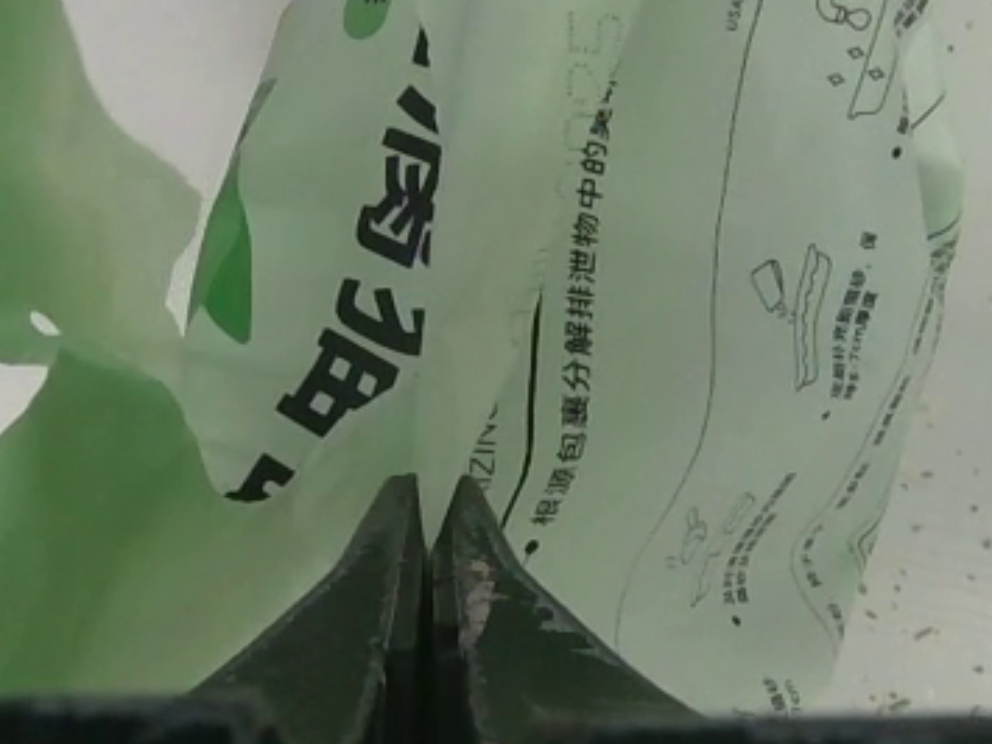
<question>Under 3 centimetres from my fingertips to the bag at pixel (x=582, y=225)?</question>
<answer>nope</answer>
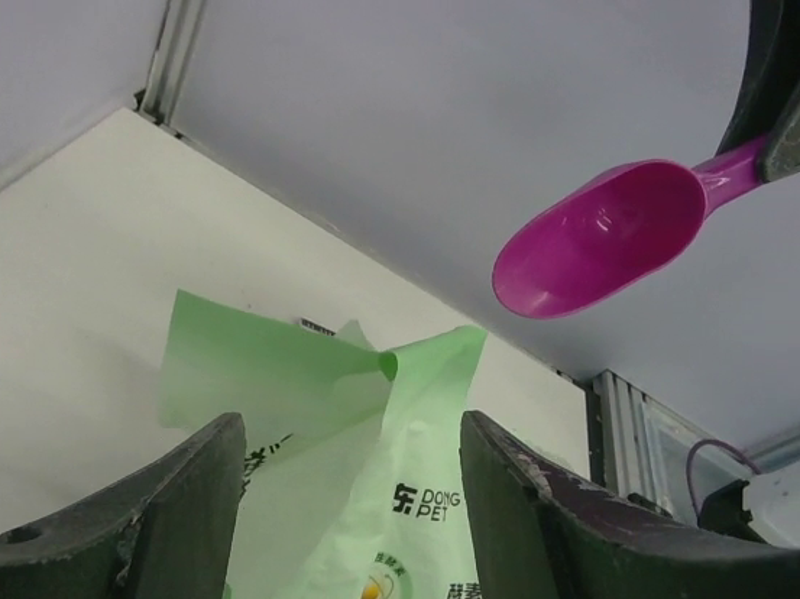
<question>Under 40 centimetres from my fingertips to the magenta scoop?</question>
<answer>yep</answer>
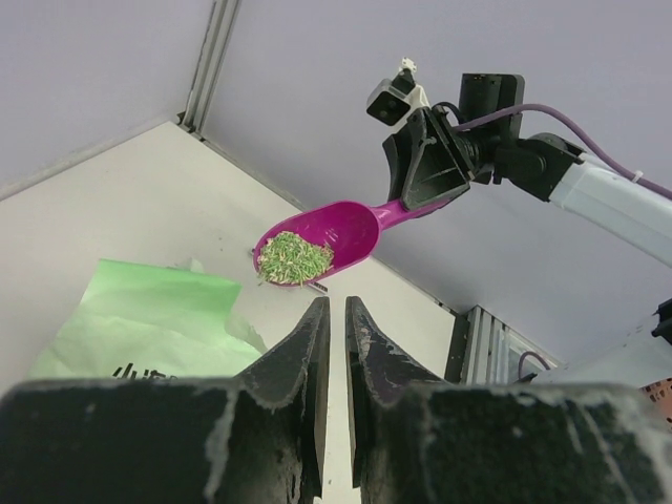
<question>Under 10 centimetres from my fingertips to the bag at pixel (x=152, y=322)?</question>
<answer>nope</answer>
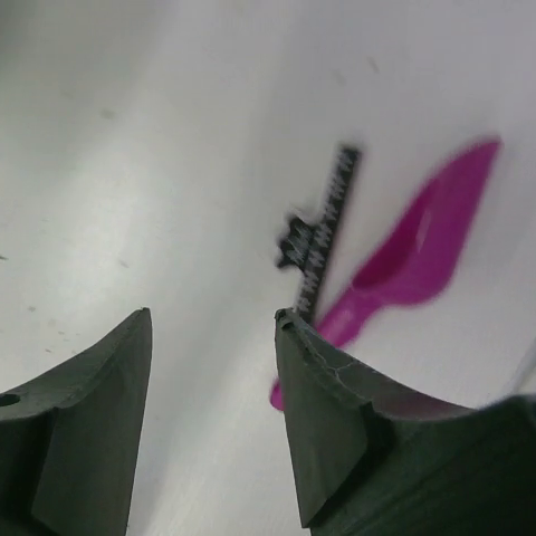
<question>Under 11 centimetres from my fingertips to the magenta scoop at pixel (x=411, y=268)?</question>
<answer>nope</answer>
